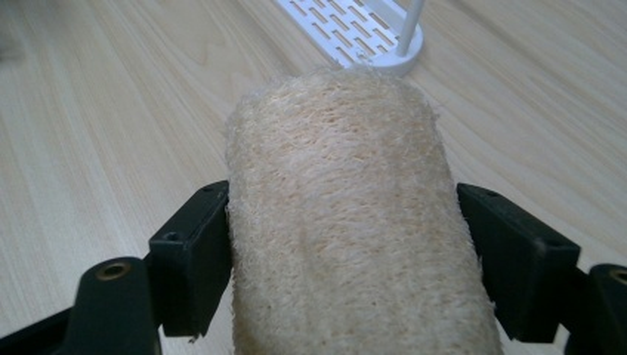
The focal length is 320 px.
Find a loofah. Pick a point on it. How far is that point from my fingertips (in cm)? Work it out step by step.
Where the fingertips would meet: at (338, 196), depth ≈ 11.2 cm
Loofah: at (358, 274), depth ≈ 6.3 cm
Forward = object depth − fingertip depth = 6.3 − 11.2 = -4.9 cm
Right of the fingertips ≈ 0.0 cm
Down from the fingertips ≈ 1.2 cm
Total distance = √(forward² + right² + down²) = √((-4.9)² + 0.0² + 1.2²) = 5.0 cm
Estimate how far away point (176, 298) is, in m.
0.067
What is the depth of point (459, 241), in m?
0.072
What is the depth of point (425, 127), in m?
0.081
